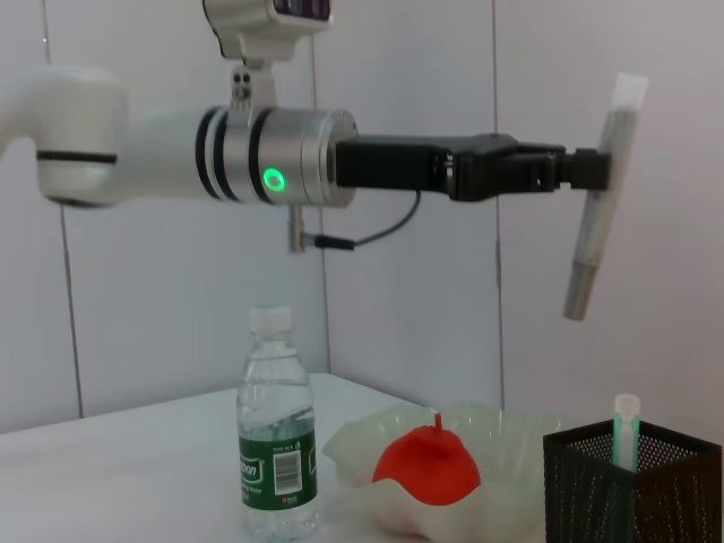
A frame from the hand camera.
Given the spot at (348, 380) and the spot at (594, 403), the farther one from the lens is the spot at (348, 380).
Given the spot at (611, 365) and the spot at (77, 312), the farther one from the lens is the spot at (77, 312).
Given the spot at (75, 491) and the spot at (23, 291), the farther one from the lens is the spot at (23, 291).
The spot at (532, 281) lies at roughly 70 cm from the camera.
